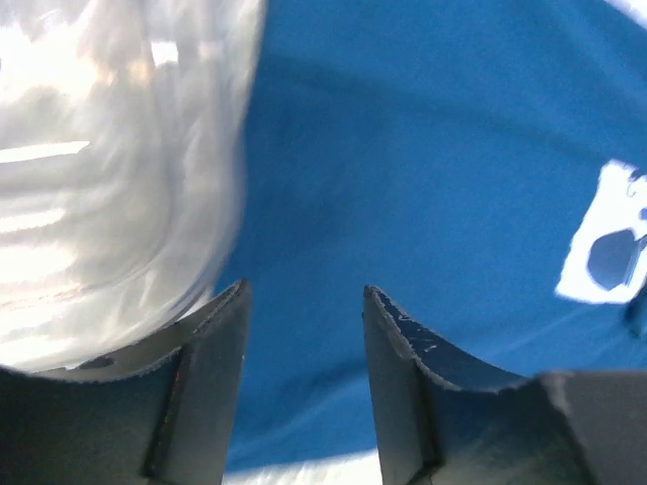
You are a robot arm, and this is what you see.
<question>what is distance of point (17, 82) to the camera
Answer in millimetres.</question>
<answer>~145 mm.</answer>
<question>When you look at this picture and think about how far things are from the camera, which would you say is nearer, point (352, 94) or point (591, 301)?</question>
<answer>Point (352, 94).</answer>
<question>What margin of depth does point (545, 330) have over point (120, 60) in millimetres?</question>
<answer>~163 mm.</answer>
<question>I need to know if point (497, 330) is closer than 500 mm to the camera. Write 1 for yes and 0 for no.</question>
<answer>1</answer>
